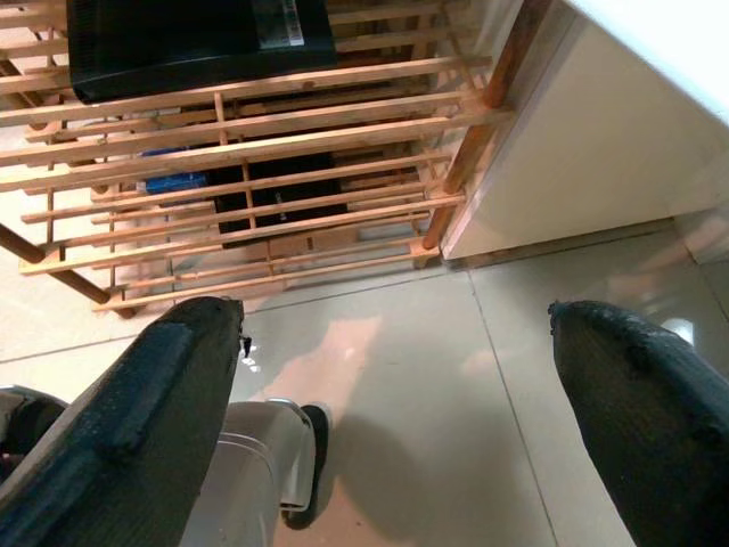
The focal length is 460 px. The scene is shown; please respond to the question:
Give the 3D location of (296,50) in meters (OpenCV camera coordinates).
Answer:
(-0.064, -0.206, 0.435)

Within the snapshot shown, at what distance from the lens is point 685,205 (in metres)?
0.798

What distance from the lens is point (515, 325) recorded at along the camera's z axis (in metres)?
0.824

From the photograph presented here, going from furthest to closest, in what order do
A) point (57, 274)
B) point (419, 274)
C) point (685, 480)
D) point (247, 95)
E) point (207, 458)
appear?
point (419, 274)
point (57, 274)
point (247, 95)
point (207, 458)
point (685, 480)

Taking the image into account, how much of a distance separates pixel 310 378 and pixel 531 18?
23.72 inches

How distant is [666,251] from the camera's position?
895 millimetres

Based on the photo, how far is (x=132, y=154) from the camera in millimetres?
458

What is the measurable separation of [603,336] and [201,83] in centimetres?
45.7

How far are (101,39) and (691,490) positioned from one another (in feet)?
1.749

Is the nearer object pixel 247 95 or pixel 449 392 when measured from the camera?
pixel 247 95

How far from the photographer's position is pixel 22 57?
0.492m

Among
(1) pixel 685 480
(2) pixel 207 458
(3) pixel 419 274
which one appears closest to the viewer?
(1) pixel 685 480

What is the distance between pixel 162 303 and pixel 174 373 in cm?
82.6

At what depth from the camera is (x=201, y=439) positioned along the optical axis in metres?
0.079

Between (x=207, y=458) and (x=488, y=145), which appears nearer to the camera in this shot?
(x=207, y=458)

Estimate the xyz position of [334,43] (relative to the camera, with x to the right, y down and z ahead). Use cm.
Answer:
(-2.9, -21.6, 44.1)

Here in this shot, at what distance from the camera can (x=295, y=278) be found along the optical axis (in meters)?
0.831

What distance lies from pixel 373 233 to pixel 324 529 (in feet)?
1.630

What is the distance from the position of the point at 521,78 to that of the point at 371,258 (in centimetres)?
46.8

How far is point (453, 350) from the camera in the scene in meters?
0.803

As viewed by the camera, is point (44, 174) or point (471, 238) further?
point (471, 238)

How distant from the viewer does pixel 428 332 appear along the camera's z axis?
813 mm

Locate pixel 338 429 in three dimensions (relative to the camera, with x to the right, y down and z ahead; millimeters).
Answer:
(-41, 261, 750)
